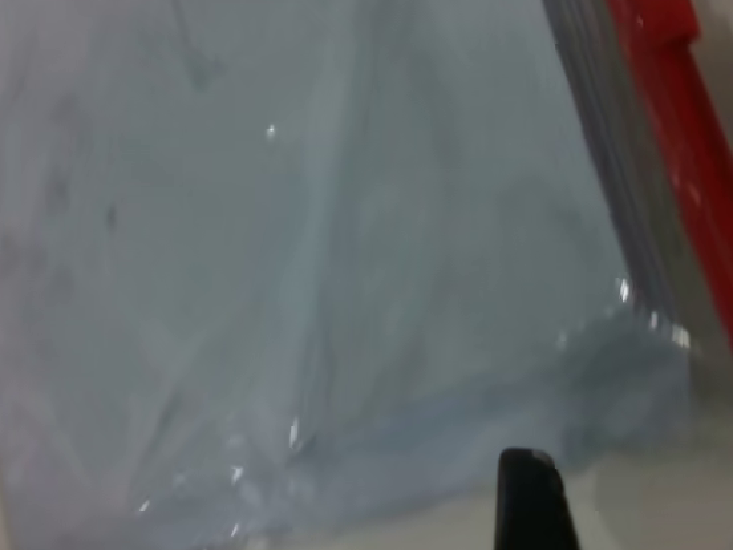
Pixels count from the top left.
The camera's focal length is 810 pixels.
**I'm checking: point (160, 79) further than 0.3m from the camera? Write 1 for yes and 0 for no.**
0

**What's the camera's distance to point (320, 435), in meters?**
Approximately 0.192m

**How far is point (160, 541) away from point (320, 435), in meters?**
Approximately 0.065m

